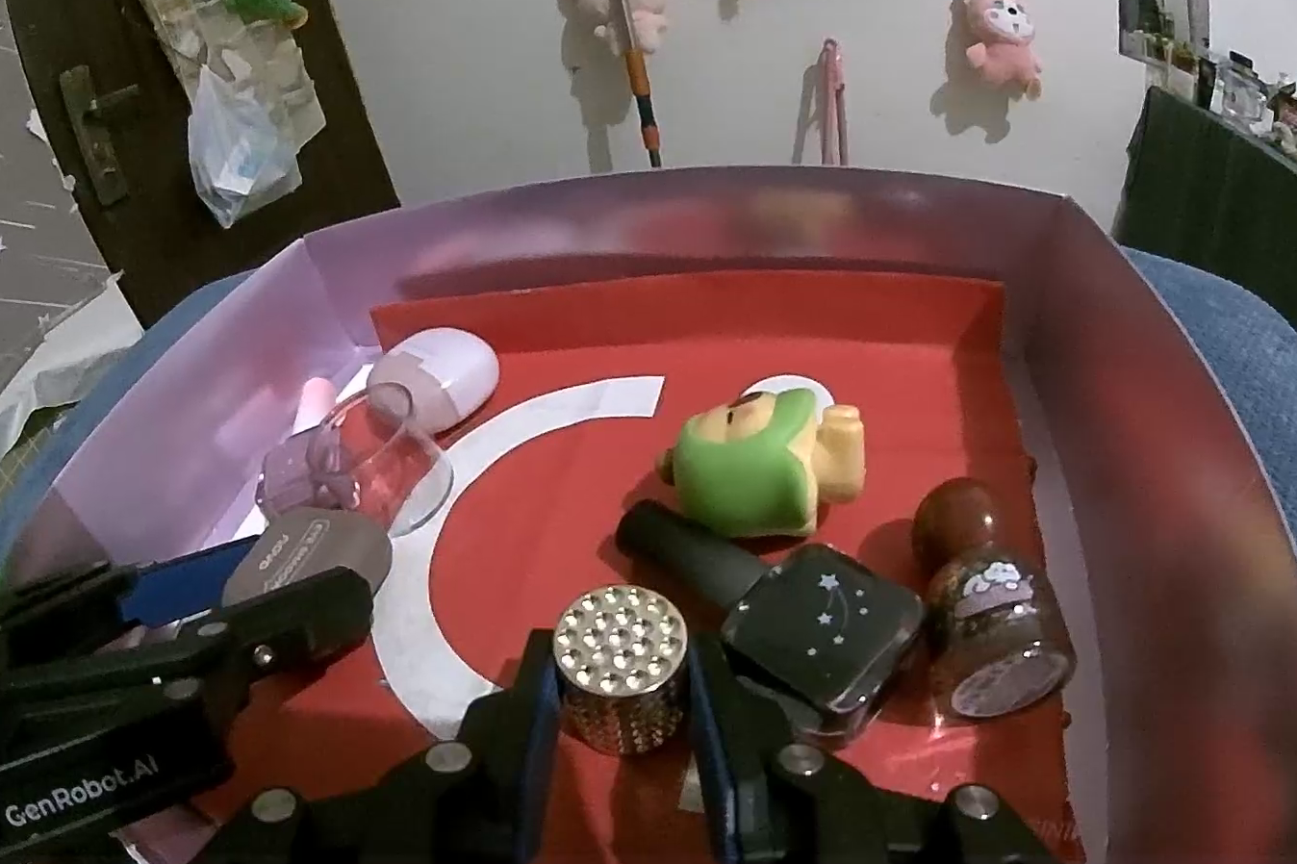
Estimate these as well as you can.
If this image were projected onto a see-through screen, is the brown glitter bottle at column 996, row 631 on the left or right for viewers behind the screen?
left
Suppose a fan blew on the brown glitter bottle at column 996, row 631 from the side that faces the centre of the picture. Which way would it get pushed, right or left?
right
